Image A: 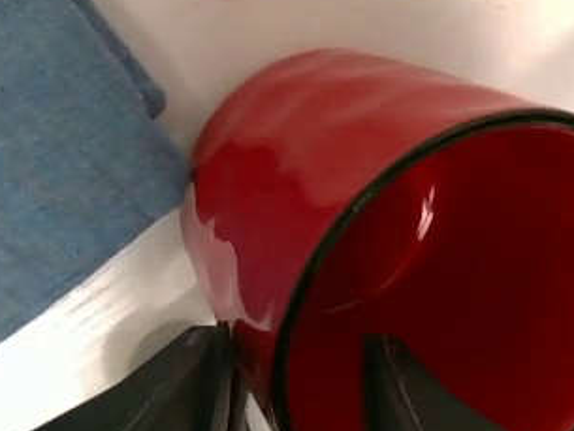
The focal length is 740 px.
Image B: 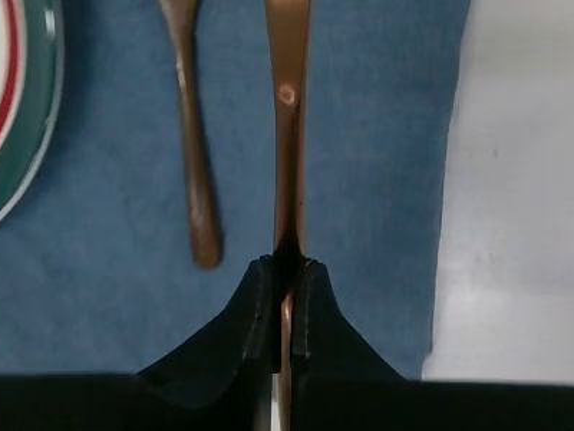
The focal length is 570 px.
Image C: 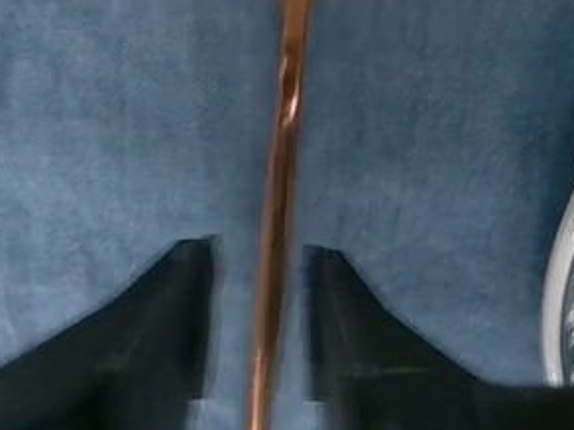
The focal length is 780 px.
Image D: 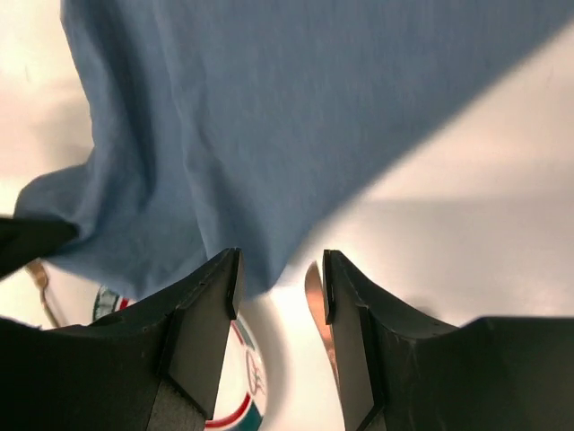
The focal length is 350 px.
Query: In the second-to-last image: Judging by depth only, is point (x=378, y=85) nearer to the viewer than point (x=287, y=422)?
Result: yes
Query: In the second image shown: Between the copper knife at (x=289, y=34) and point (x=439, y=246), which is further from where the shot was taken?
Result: point (x=439, y=246)
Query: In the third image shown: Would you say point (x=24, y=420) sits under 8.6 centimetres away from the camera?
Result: yes
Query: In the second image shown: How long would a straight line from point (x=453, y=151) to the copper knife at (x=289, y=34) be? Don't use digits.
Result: thirteen centimetres
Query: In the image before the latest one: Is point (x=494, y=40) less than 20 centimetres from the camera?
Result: yes
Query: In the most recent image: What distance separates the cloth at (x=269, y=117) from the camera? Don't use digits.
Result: twenty-five centimetres
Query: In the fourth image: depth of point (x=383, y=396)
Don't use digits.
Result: six centimetres
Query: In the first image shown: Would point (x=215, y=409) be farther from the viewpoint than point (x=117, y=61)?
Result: no
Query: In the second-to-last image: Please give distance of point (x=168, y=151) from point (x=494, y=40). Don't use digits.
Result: seven centimetres
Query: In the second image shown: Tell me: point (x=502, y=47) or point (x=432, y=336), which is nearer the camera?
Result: point (x=502, y=47)
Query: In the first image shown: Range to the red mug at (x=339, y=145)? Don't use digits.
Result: fourteen centimetres
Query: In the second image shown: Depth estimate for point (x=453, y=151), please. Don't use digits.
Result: twenty-two centimetres
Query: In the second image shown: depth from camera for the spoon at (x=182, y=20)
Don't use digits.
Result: twenty centimetres
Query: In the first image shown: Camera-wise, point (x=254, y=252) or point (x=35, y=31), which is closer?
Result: point (x=254, y=252)
